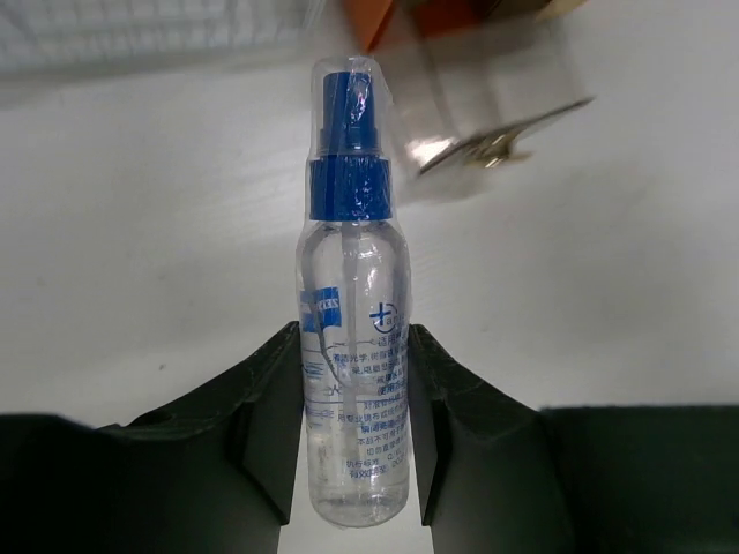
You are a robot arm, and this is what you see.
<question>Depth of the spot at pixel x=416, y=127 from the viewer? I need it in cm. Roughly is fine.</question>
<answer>28</answer>
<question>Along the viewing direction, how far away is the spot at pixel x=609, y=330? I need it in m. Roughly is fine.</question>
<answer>0.32</answer>
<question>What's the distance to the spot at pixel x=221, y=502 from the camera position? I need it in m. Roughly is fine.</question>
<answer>0.07</answer>
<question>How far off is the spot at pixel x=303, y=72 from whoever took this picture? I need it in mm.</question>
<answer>266</answer>
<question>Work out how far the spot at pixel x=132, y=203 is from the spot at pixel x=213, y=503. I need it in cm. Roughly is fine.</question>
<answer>22</answer>
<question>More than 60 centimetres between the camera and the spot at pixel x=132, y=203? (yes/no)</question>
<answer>no</answer>
